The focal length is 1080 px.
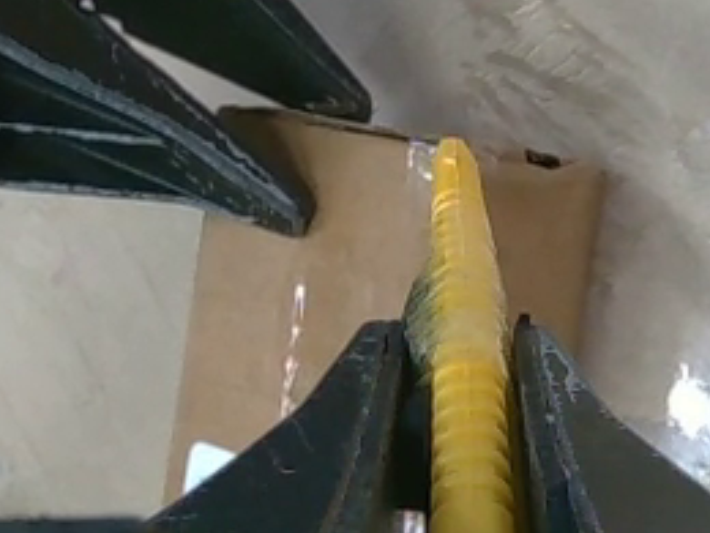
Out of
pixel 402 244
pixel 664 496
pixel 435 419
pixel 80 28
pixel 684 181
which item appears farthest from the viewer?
pixel 684 181

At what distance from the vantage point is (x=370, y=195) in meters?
0.233

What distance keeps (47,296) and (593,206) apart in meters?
0.232

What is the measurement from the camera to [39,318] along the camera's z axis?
42.3 centimetres

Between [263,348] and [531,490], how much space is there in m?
0.161

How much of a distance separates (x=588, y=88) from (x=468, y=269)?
15.2cm

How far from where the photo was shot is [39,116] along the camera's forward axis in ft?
0.760

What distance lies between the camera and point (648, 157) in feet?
0.877

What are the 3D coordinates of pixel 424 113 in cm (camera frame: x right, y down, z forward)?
(2.1, -4.5, 31.1)

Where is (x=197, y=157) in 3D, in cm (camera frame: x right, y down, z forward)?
(-3.2, -2.3, 22.7)

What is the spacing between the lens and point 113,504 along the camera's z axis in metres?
0.396

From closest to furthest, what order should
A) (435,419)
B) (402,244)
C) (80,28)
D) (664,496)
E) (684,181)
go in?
(664,496)
(435,419)
(80,28)
(402,244)
(684,181)

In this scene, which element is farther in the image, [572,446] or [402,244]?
[402,244]

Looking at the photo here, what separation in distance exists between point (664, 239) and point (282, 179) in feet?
0.323

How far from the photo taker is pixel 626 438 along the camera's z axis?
99 mm

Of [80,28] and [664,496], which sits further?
[80,28]

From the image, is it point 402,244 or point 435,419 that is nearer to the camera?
point 435,419

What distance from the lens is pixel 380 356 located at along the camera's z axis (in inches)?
5.07

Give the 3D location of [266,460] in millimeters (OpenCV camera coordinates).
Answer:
(-8, 17, 97)

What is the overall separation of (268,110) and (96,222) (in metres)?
0.167

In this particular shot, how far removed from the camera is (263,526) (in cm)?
8.2

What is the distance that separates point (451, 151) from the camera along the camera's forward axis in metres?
0.175

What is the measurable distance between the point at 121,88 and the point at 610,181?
0.128 metres
